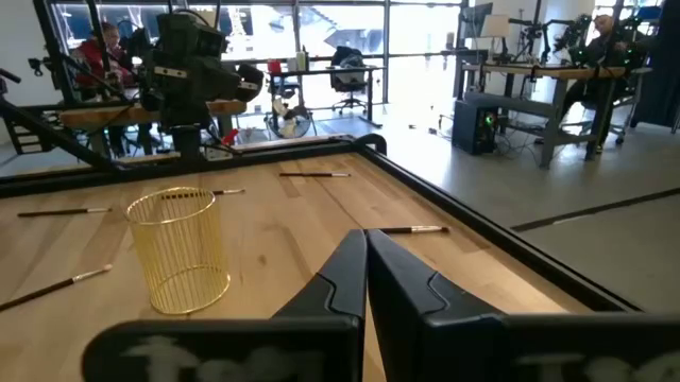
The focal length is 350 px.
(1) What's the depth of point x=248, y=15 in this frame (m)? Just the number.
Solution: 3.990
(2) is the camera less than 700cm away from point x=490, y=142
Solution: yep
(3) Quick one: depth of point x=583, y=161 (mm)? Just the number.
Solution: 3160
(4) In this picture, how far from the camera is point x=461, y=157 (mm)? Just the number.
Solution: 3352
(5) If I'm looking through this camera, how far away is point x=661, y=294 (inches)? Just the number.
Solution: 59.6
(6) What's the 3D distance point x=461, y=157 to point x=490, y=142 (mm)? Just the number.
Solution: 360
